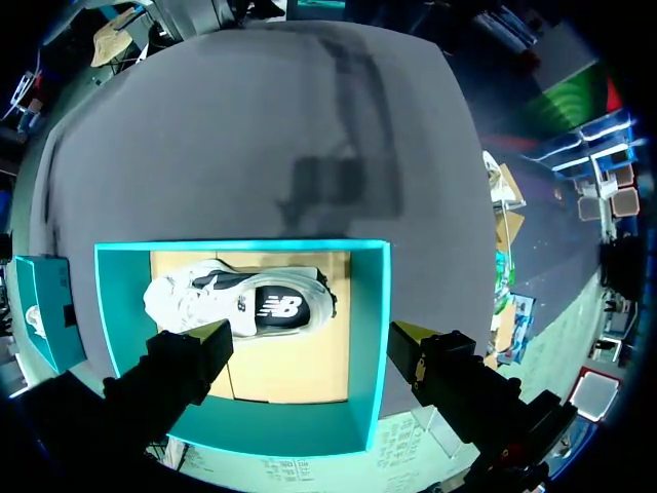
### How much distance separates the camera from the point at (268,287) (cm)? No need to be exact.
28

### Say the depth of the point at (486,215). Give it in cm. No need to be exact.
37

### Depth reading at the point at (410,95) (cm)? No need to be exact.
36

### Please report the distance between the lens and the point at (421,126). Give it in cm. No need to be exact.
36

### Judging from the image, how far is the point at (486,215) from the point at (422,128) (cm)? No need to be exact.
23

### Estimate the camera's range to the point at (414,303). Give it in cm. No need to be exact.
35

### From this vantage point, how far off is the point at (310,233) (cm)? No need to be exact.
34

